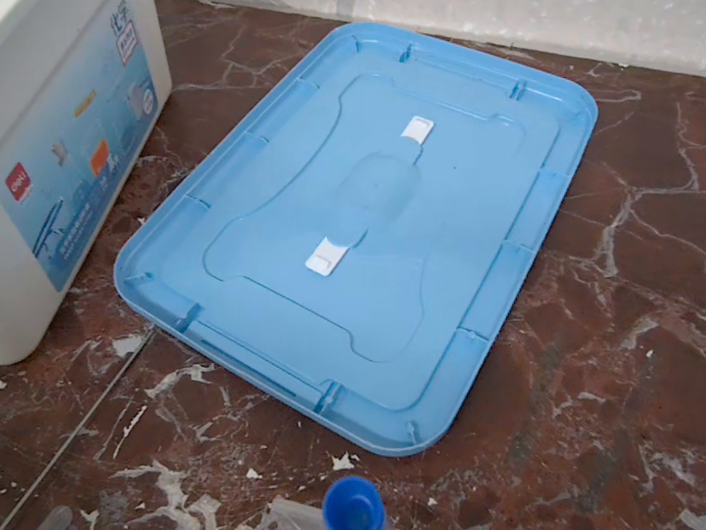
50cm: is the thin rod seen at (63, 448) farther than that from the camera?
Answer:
No
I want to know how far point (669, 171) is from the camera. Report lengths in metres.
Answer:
0.439m
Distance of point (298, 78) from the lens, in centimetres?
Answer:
50.3cm
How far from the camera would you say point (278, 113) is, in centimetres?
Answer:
48.3cm
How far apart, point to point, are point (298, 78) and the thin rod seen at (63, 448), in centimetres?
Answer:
32.8cm
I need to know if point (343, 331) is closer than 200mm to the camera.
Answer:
No
